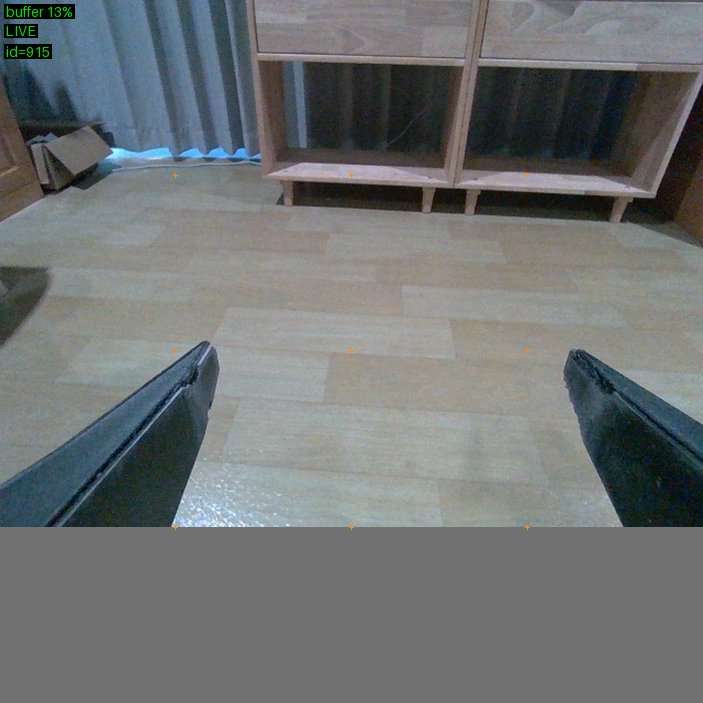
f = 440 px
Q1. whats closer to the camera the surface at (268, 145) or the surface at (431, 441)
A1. the surface at (431, 441)

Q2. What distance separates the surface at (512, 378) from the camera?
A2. approx. 81.0 cm

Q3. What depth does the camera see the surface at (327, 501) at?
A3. approx. 60.8 cm

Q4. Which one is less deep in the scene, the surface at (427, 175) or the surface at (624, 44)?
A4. the surface at (624, 44)

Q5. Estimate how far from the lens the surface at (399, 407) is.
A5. approx. 75.0 cm

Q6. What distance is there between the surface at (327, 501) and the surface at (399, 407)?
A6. approx. 20.4 cm

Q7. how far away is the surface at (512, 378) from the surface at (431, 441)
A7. approx. 21.7 cm

